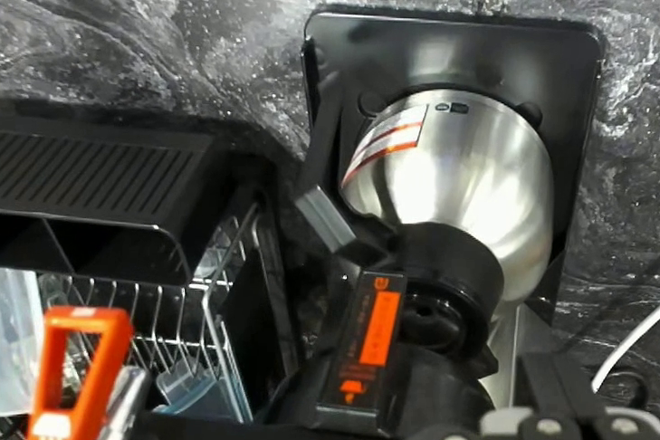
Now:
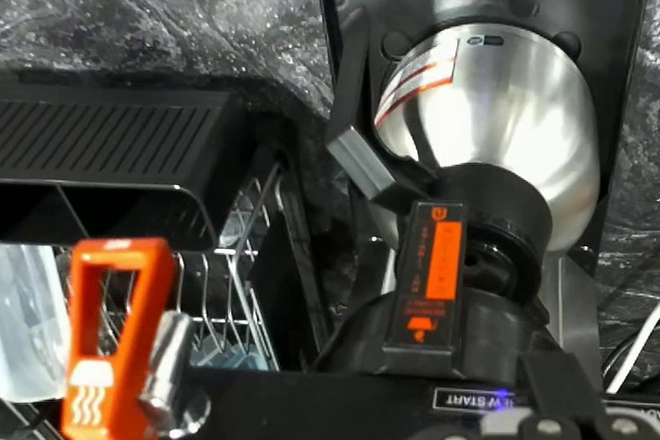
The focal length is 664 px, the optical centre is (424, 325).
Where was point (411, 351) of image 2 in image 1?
[340, 411]
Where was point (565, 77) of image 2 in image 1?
[524, 145]
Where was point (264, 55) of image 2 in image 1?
[249, 102]
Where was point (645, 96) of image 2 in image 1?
[601, 163]
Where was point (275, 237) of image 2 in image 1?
[251, 269]
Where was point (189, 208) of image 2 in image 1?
[167, 244]
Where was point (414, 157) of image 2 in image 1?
[377, 213]
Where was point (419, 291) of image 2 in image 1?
[354, 356]
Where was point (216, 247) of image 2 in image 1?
[191, 282]
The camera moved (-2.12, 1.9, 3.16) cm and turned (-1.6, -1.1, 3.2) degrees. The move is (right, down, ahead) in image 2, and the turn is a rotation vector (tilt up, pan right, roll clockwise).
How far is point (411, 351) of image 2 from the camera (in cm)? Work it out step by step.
In image 1: (340, 411)
Lens distortion: small
With the camera's turn undone = (340, 411) rotated by (1.6, 1.1, -3.2) degrees = (358, 396)
Shift in x = 358 - 411 = -53 px
Pixels from centre = 358 - 424 = -66 px
Depth = (focal length * move right - pixels from centre * move ahead) / shift = (664 * (-2.12) - (-66) * 3.16) / (-53) = (-1407.68 - (-208.56)) / (-53) = -1199.12 / (-53) = 22.6 cm
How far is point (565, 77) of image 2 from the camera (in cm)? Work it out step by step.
In image 1: (524, 145)
Lens distortion: small
With the camera's turn undone = (524, 145) rotated by (1.6, 1.1, -3.2) degrees = (527, 119)
Shift in y = 119 - 77 = 42 px
Pixels from centre = 119 - 325 = -206 px
Depth = (focal length * move down - pixels from centre * move ahead) / shift = (664 * 1.9 - (-206) * 3.16) / 42 = (1261.6 - (-650.96)) / 42 = 1912.56 / 42 = 45.5 cm
